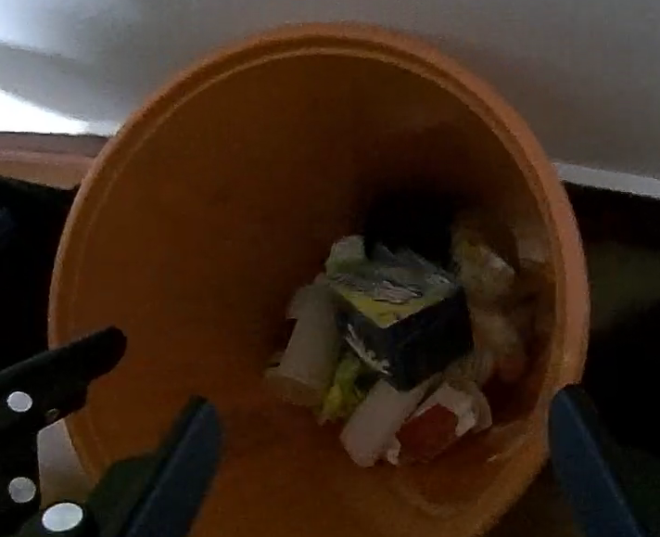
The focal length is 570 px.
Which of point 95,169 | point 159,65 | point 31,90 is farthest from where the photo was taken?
point 31,90

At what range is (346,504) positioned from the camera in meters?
0.31

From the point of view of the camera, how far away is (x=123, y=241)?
28.5cm

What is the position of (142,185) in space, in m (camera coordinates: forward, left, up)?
(0.279, 0.096, 0.042)

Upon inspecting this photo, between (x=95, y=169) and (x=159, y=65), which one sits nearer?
(x=95, y=169)

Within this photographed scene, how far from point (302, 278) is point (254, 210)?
0.311ft

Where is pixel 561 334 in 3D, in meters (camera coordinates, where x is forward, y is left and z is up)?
(0.176, -0.076, -0.022)

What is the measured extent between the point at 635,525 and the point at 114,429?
25.1 cm

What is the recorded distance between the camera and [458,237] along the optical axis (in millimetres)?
405

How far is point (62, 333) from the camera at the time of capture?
25.6 cm

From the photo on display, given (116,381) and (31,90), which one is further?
(31,90)

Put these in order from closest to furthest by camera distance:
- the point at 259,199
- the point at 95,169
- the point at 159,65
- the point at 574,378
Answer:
1. the point at 574,378
2. the point at 95,169
3. the point at 159,65
4. the point at 259,199

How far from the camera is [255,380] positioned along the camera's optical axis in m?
0.40

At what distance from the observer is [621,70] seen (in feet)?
0.66

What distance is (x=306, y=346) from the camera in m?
0.41

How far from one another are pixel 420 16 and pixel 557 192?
0.09 meters

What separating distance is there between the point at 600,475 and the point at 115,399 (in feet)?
0.82

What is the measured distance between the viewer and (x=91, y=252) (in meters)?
0.27

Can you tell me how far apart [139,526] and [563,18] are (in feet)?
0.65

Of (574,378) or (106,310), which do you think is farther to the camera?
(106,310)

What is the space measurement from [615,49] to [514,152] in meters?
0.06

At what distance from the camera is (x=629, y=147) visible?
26.9 cm

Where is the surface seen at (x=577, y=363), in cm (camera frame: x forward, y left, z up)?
(17.2, -8.0, -3.1)
